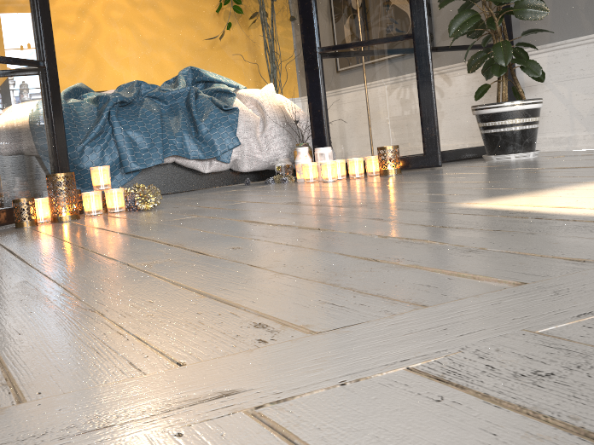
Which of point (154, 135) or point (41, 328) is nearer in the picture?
point (41, 328)

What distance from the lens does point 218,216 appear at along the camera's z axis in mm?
2423

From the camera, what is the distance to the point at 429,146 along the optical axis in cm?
372

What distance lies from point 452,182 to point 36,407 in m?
2.27

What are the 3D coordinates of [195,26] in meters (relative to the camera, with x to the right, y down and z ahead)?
(-0.87, -1.67, 6.32)

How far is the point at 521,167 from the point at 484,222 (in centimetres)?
168

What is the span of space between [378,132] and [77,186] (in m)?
1.54

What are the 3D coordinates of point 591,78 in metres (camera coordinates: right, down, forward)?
(1.55, -0.76, 4.02)

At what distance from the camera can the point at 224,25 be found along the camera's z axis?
6447 millimetres

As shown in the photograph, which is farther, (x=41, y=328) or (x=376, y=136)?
(x=376, y=136)

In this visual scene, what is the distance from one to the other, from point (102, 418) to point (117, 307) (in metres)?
0.49

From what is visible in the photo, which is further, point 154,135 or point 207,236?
point 154,135

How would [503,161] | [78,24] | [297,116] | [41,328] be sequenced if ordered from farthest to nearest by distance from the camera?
[78,24] > [297,116] > [503,161] > [41,328]

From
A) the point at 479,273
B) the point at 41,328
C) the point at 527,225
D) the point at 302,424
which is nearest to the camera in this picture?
the point at 302,424

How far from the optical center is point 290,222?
1.99 meters

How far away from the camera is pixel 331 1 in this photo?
12.4ft

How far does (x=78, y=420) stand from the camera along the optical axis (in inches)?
25.1

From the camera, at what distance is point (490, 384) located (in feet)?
2.09

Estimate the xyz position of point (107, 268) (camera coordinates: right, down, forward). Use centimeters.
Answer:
(-38, 9, 152)

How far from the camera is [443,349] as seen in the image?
0.74m

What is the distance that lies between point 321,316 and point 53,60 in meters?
2.69

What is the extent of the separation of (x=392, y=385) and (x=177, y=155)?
11.2 feet

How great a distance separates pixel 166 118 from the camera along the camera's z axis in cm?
407
